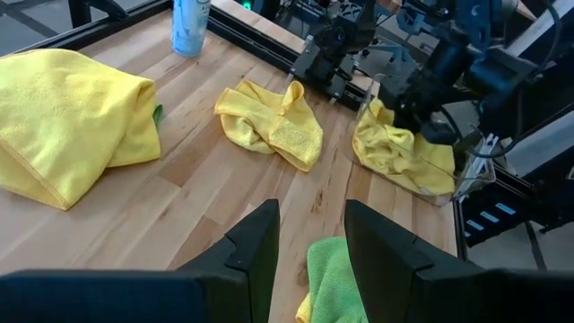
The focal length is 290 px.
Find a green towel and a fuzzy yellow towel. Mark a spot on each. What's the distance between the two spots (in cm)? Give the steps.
Green towel: at (337, 308), depth: about 33.0 cm
Fuzzy yellow towel: at (415, 161), depth: about 51.5 cm
Difference in the image plane: about 23.9 cm
Depth difference = 51.5 - 33.0 = 18.5 cm
Total distance = sqrt(difference in the image plane^2 + depth difference^2) = sqrt(23.9^2 + 18.5^2) = 30.2 cm
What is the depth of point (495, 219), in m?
0.719
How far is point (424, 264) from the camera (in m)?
0.062
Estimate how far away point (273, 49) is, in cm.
68.0
